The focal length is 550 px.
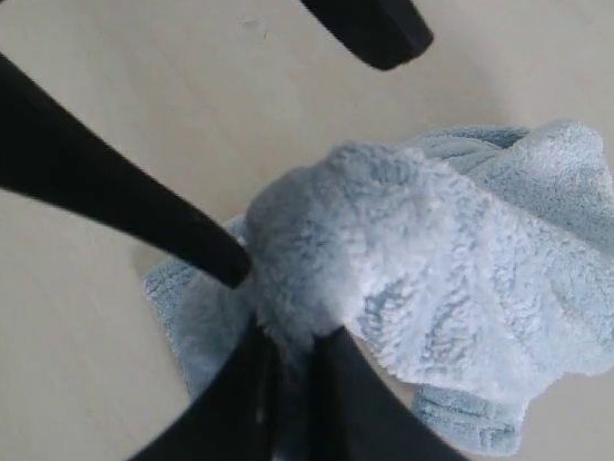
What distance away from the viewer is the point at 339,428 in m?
0.076

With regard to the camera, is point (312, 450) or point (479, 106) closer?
point (312, 450)

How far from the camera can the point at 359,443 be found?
7.1cm

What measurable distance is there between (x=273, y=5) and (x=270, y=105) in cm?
8.6

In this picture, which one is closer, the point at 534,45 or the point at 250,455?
the point at 250,455

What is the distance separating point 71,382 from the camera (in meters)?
0.339

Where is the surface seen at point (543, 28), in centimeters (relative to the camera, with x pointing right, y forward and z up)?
(17.4, 40.4, 14.9)

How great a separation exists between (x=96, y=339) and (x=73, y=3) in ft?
0.840

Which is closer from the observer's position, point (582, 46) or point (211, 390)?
point (211, 390)

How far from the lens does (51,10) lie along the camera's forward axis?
0.413 metres

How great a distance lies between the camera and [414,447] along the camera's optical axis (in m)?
0.070

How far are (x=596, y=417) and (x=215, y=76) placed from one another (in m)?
0.330

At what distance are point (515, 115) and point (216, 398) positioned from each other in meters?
0.357

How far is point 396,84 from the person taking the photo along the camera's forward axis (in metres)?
0.393

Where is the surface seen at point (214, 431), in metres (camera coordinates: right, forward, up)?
(-0.012, 0.074, -0.026)

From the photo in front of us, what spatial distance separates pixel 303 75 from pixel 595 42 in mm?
214

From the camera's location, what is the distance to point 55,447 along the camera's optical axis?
1.084ft

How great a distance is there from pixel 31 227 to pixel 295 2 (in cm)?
25.0

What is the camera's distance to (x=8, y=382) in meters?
0.339

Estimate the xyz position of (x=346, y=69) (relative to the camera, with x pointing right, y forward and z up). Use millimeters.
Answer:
(29, 397, 118)

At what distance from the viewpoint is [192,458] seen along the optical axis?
67 millimetres

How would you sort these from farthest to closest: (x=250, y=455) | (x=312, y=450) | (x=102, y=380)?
(x=102, y=380) → (x=312, y=450) → (x=250, y=455)

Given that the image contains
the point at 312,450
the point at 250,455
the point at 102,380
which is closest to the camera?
the point at 250,455
